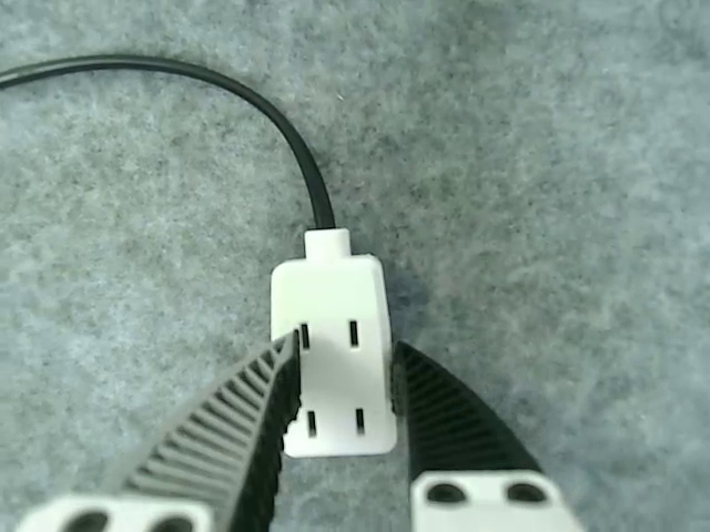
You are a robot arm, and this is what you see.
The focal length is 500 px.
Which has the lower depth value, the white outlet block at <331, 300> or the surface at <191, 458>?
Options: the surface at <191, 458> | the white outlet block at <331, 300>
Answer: the surface at <191, 458>
